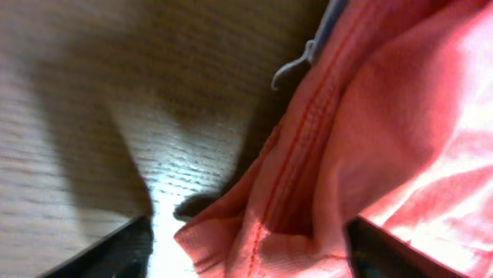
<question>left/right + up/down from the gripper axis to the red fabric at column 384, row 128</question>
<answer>4.8 cm right, then 3.8 cm up</answer>
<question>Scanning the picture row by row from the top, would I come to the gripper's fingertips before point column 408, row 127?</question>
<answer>Nope</answer>
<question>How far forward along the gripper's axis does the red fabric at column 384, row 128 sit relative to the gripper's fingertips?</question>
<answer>~0.9 cm</answer>
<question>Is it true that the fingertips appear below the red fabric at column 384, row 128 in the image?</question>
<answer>Yep</answer>
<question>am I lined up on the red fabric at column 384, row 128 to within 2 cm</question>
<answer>Nope</answer>
